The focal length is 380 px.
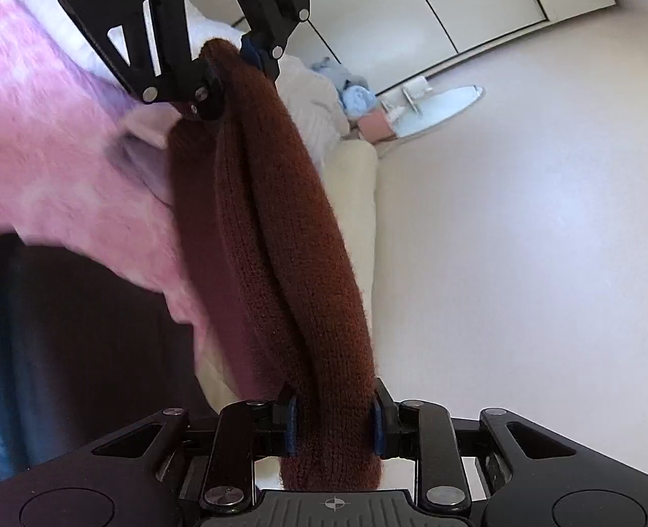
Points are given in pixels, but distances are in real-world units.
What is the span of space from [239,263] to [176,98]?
0.125 meters

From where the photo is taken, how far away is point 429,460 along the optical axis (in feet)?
0.219

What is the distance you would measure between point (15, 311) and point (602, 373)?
827 mm

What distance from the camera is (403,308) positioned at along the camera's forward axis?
892 millimetres

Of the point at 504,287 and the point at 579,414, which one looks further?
the point at 504,287

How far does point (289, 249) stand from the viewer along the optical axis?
12.5 centimetres

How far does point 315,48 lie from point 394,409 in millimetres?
2022

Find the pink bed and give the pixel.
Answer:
[43,159]

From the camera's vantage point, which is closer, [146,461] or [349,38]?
[146,461]

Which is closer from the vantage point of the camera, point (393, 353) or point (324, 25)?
point (393, 353)

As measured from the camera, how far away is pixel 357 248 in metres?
0.874

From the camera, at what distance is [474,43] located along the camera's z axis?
64.17 inches

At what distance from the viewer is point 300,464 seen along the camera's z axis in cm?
11.6

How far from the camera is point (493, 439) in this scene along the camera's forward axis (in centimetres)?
7.3

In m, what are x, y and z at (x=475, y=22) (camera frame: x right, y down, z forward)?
(0.762, -1.276, 1.563)

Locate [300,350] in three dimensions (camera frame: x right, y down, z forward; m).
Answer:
(-0.008, 0.028, 0.122)

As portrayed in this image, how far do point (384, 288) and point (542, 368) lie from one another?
43.8 centimetres

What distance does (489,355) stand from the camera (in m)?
0.666
